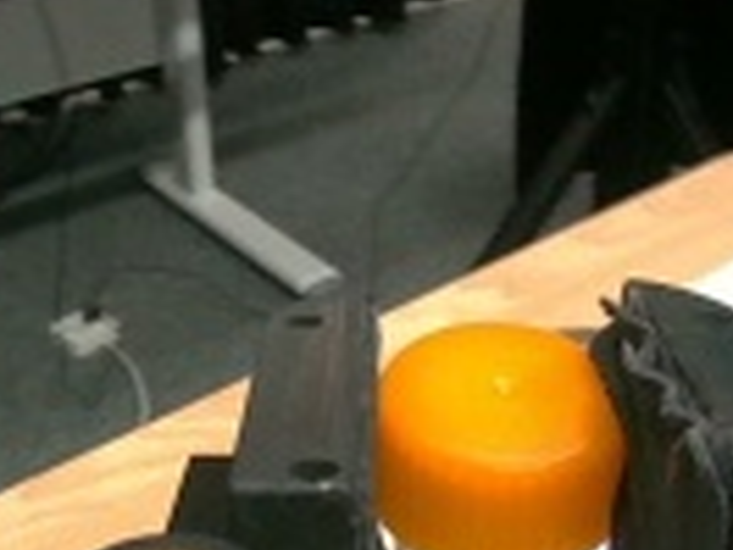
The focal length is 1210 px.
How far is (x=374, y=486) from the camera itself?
3.26 inches

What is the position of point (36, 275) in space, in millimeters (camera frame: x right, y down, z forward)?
(-494, 2, 1818)

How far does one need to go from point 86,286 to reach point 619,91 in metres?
0.807

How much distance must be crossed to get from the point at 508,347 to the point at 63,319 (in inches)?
64.29

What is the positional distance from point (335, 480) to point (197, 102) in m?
1.831

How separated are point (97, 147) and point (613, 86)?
1.013 metres

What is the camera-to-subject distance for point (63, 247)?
188.4 centimetres

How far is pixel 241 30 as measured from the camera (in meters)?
2.463

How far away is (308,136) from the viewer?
2.232 m

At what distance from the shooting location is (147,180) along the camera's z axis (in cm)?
204.3

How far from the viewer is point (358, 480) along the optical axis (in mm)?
75

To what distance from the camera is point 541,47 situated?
1589 millimetres

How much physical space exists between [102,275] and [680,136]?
85.5 centimetres

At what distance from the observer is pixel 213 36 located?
7.958ft

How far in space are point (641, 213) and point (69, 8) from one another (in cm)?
127.2

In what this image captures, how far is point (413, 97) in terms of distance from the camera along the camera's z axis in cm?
238.5

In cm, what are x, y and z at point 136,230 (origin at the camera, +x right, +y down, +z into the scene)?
(-36.4, -6.8, 192.6)

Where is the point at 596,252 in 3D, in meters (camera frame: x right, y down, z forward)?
(0.118, -0.011, 0.622)
